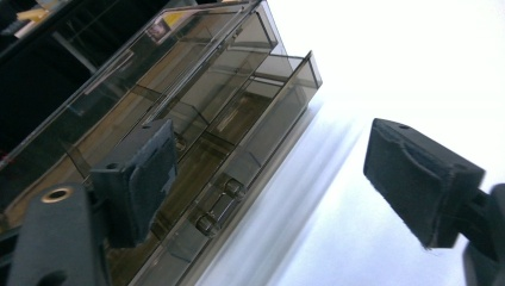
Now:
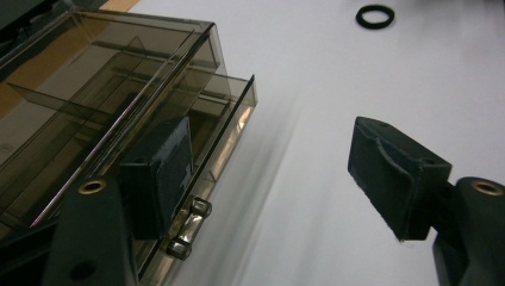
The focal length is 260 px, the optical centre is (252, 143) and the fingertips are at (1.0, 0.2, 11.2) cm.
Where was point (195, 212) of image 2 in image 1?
[227, 192]
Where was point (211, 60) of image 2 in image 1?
[265, 39]
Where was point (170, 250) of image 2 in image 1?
[198, 225]
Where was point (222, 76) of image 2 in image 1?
[281, 57]
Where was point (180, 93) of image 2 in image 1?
[239, 77]
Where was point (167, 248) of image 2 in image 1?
[197, 222]
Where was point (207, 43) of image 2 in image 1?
[258, 21]
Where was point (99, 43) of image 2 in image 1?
[184, 38]
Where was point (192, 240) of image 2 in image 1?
[220, 219]
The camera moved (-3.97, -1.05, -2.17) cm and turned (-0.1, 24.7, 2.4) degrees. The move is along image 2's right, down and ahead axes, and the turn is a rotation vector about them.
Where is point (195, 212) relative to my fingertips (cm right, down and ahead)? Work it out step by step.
Match in image 1: (227, 192)
Lens distortion: small
With the camera's turn undone = (227, 192) rotated by (0.1, -24.7, -2.4) degrees = (103, 203)
Parallax in x = 103 - 195 = -92 px
Pixels from centre = 103 - 252 = -149 px
Depth = (focal length * move right - pixels from centre * move ahead) / parallax = (260 * (-3.97) - (-149) * (-2.17)) / (-92) = (-1032.2 - 323.33) / (-92) = -1355.53 / (-92) = 14.7 cm
Right of the camera = (x - centre x) * depth / focal length = (195 - 252) * 14.7 / 260 = -3.2 cm
Down from the camera = (y - centre y) * depth / focal length = (212 - 143) * 14.7 / 260 = 3.9 cm
Offset = (right, down, depth) - fingertips = (-3.2, 3.9, 14.7) - (1.0, 0.2, 11.2) = (-4.2, 3.7, 3.5) cm
If I closed now, would that point be between the fingertips? no
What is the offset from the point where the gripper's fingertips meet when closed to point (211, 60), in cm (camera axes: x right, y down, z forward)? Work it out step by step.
Match in image 1: (265, 39)
Lens distortion: small
With the camera's turn undone = (265, 39) rotated by (0.1, -24.7, -2.4) degrees = (143, 32)
Parallax in x = 143 - 211 = -68 px
Pixels from centre = 143 - 252 = -109 px
Depth = (focal length * move right - pixels from centre * move ahead) / parallax = (260 * (-3.97) - (-109) * (-2.17)) / (-68) = (-1032.2 - 236.53) / (-68) = -1268.73 / (-68) = 18.7 cm
Right of the camera = (x - centre x) * depth / focal length = (211 - 252) * 18.7 / 260 = -2.9 cm
Down from the camera = (y - centre y) * depth / focal length = (60 - 143) * 18.7 / 260 = -6.0 cm
Offset = (right, down, depth) - fingertips = (-2.9, -6.0, 18.7) - (1.0, 0.2, 11.2) = (-3.9, -6.2, 7.5) cm
If I closed now, would that point be between the fingertips? no
